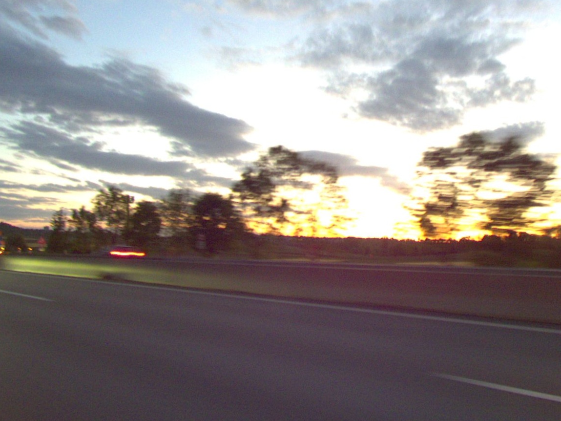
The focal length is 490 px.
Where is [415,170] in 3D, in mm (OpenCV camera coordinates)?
(10575, -3017, 37537)

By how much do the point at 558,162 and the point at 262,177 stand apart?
27379 millimetres

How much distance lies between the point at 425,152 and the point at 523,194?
8.02 metres

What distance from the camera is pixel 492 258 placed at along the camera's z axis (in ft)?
100

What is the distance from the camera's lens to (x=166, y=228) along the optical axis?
197 feet

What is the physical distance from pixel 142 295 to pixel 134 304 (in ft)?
6.88

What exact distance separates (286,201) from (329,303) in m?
38.3

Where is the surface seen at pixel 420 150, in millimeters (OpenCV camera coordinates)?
(10496, -4358, 36087)

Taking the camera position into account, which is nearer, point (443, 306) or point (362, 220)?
point (443, 306)

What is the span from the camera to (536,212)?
29349 millimetres

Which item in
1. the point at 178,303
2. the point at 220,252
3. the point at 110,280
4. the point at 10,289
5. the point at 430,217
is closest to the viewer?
the point at 178,303

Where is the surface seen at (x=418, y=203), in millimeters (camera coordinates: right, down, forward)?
(10628, -500, 36934)

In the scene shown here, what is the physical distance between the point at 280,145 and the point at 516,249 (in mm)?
23070

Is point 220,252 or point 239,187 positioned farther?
point 220,252

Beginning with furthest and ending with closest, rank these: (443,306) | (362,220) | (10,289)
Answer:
(362,220), (10,289), (443,306)

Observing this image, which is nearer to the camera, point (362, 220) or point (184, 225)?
point (362, 220)

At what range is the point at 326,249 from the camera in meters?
41.5

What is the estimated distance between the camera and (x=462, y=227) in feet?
108

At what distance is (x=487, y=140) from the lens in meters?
32.1

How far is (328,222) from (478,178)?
12.7 meters

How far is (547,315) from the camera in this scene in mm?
8141

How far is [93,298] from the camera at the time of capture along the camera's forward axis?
1352 cm

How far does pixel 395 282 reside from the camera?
10644 millimetres
